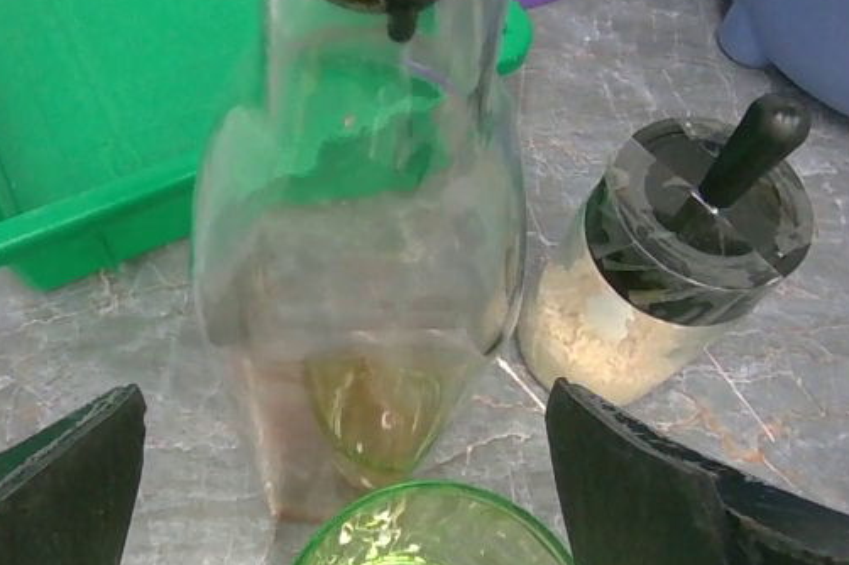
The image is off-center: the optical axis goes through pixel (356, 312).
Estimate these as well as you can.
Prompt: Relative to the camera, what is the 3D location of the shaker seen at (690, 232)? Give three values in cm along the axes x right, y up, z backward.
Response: (9.5, 2.3, -20.7)

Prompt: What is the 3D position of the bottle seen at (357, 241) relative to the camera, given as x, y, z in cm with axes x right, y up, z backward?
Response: (0.0, 1.0, -10.2)

